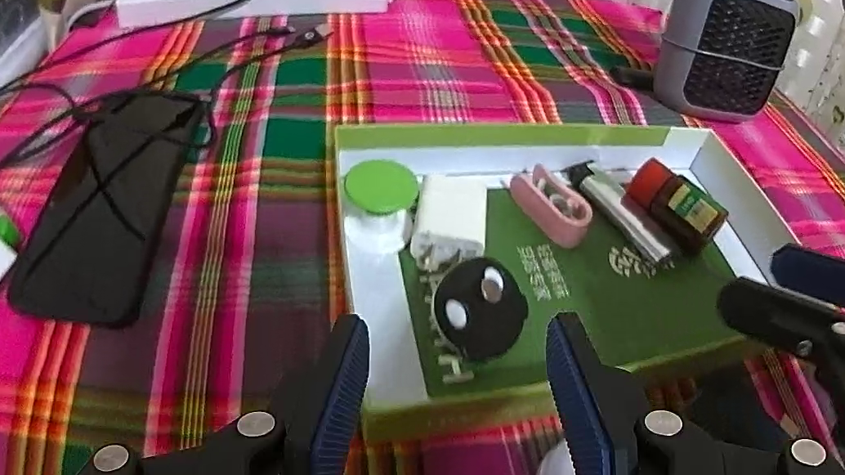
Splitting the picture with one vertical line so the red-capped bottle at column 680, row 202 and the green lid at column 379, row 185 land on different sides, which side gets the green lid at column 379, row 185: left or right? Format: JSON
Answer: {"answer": "left"}
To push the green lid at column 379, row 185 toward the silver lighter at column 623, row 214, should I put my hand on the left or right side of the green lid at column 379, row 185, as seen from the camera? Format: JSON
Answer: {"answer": "left"}
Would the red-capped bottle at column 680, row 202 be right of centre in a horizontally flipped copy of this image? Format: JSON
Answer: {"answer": "no"}
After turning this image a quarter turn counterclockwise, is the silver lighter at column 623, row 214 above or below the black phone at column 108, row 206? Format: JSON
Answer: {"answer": "above"}
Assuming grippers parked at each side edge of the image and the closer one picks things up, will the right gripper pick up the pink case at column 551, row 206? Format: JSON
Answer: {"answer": "yes"}
